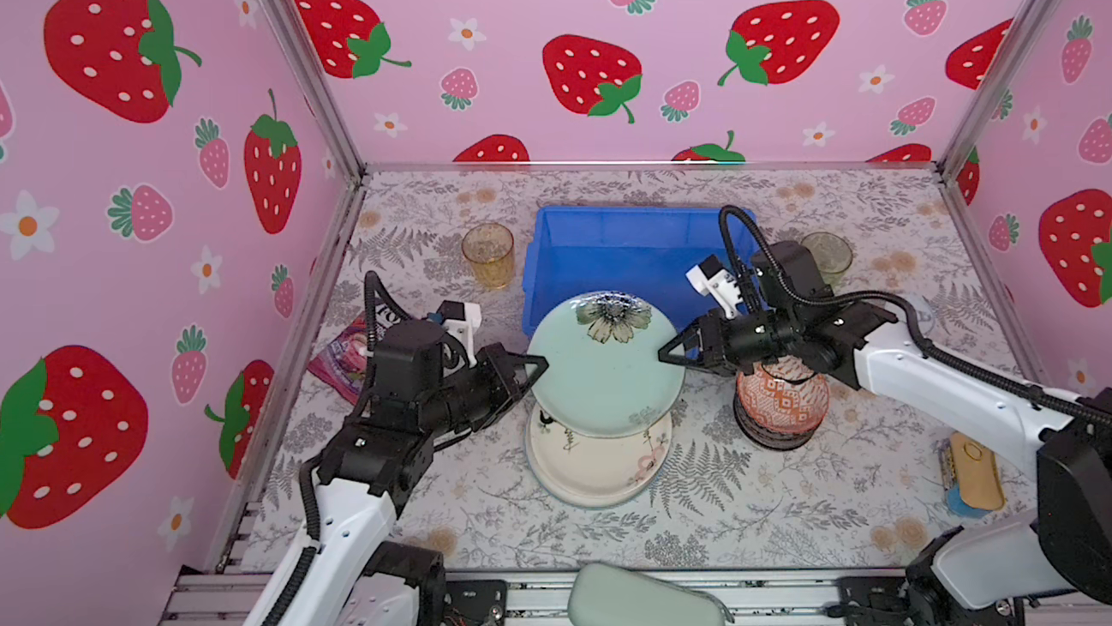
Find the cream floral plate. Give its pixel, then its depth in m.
(595, 472), 0.842 m
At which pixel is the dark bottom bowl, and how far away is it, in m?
(767, 438), 0.815 m
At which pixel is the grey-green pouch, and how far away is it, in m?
(667, 619), 0.730 m
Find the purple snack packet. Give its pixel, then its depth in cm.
(342, 364), 94.8 cm
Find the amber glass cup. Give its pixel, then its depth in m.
(490, 258), 0.977 m
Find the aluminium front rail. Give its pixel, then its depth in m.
(768, 616), 0.770 m
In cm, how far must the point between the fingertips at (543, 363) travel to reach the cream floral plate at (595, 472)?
18.1
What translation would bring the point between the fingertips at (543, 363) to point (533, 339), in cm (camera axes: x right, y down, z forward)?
-1.5, -2.8, 1.3
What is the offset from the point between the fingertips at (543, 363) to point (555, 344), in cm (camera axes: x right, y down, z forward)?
1.2, -1.8, 2.8
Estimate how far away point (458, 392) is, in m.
0.668
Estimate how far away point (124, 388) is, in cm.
70.3
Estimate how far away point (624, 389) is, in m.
0.773
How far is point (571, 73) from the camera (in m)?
1.118
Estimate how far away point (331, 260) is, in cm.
115.5
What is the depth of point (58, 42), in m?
0.616
